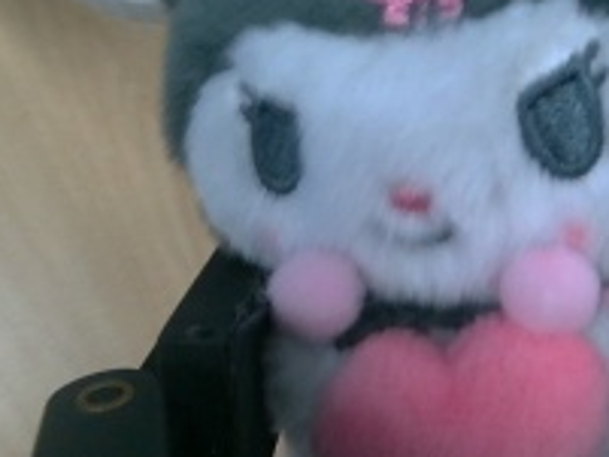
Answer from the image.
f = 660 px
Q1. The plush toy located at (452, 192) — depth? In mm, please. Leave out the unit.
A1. 69

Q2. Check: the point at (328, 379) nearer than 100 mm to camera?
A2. yes

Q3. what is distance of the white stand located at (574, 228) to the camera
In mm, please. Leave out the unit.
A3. not in view

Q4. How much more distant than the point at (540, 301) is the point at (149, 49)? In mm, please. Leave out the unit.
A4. 200

